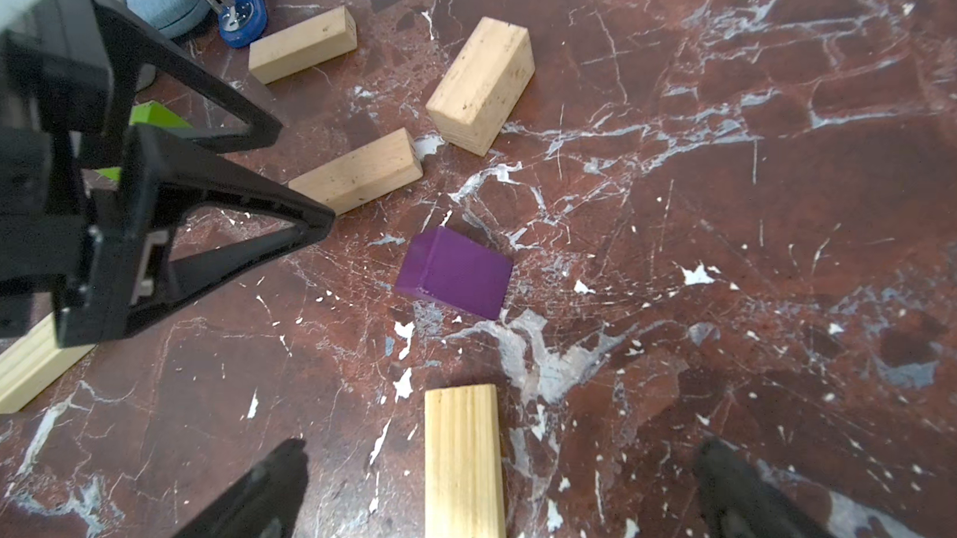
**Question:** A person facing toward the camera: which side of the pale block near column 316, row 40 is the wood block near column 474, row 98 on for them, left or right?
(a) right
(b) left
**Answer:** b

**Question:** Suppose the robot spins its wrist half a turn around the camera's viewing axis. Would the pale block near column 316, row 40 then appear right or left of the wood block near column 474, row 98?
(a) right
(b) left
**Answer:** a

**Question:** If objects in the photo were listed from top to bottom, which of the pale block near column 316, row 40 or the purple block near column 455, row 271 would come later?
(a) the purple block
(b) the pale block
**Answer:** a

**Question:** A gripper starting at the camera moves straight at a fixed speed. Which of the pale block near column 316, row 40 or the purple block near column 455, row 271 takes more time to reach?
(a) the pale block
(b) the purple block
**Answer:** a

